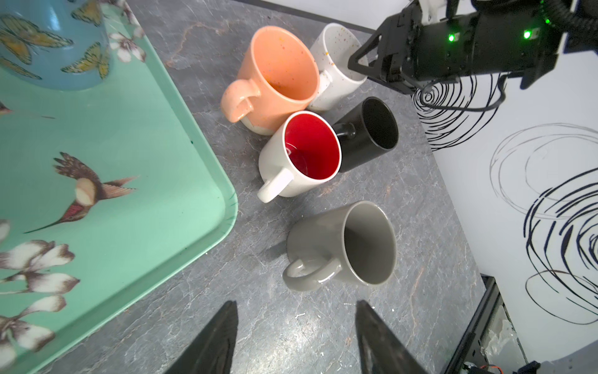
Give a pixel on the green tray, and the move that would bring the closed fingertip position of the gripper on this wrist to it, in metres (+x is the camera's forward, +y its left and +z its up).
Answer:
(145,130), offset (0.134, 0.164, 0.112)

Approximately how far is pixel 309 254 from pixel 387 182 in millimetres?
281

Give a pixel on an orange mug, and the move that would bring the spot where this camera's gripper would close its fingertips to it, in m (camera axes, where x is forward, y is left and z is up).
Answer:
(281, 74), offset (0.189, 0.020, 0.198)

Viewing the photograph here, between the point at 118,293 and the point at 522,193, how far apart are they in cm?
77.6

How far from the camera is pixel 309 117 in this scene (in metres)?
0.257

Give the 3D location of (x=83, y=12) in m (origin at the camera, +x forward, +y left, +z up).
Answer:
(0.161, 0.164, 0.128)

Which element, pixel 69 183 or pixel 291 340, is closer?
pixel 69 183

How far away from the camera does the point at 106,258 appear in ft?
0.617

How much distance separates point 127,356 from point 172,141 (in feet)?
0.645

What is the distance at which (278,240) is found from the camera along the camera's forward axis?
0.925 feet

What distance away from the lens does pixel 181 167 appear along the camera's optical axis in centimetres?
23.8

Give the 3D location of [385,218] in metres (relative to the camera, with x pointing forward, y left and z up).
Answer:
(0.233, -0.098, -0.029)

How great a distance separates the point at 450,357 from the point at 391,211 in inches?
11.54

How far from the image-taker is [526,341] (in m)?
0.565

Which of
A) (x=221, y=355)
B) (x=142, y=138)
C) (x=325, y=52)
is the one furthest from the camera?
(x=325, y=52)

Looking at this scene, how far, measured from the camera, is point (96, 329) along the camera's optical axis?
0.540 feet

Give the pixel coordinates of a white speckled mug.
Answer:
[337,55]

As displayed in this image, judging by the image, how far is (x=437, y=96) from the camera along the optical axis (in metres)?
0.592

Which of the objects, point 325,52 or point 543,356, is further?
point 543,356

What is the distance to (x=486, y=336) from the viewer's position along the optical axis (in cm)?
49.2
